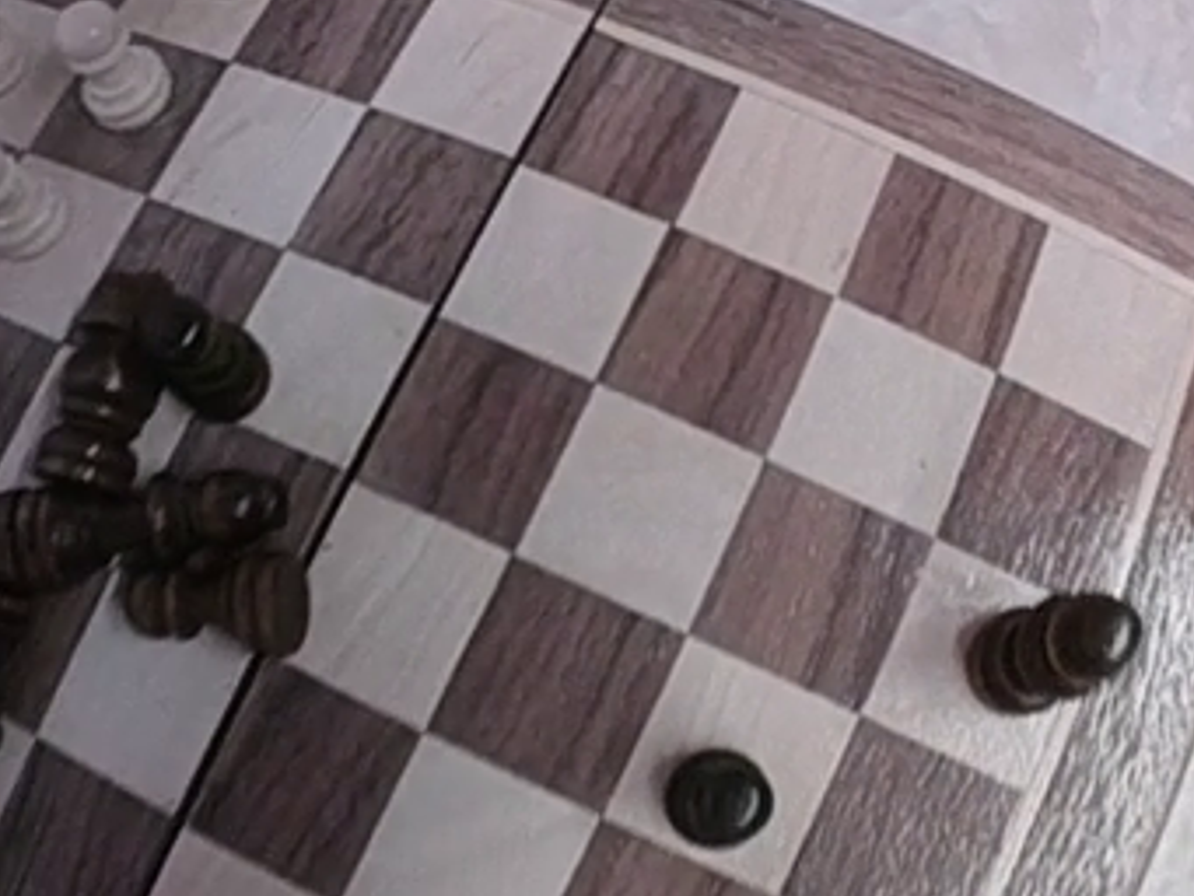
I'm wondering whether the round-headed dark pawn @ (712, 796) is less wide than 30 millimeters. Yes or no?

Yes

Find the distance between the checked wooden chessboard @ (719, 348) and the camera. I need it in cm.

About 19.5 centimeters

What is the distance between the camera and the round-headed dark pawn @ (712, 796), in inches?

About 7.0 inches

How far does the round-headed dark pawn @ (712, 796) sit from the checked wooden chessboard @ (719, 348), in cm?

About 7.1 centimeters

